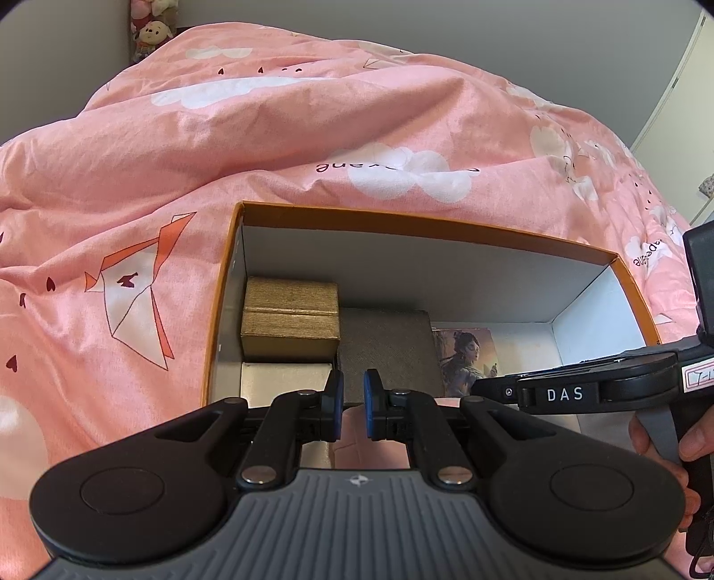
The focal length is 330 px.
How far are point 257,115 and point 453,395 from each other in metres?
0.306

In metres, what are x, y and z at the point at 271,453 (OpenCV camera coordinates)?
(-0.019, 0.035, 0.067)

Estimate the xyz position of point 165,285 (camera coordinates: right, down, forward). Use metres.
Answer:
(-0.150, -0.010, 0.228)

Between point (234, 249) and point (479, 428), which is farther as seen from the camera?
point (234, 249)

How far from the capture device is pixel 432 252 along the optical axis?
0.680 ft

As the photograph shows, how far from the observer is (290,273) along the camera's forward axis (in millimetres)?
212

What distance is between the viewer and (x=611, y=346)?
9.05 inches

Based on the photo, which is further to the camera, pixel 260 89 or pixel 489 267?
pixel 260 89

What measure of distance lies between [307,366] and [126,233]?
0.187 m

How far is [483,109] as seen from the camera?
0.361 meters

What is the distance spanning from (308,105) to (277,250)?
201mm

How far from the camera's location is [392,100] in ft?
1.084

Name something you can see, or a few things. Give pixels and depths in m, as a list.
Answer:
- orange cardboard box (429,225): 0.189 m
- gold box (290,324): 0.192 m
- grey box (384,348): 0.226 m
- pink duvet (223,147): 0.279 m
- pale cream box (286,379): 0.203 m
- painted woman (467,355): 0.247 m

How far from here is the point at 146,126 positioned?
9.57 inches

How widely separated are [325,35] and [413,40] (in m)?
0.464

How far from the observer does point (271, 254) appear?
0.196 meters

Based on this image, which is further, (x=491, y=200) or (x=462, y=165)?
(x=462, y=165)

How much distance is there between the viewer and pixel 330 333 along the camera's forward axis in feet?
0.643
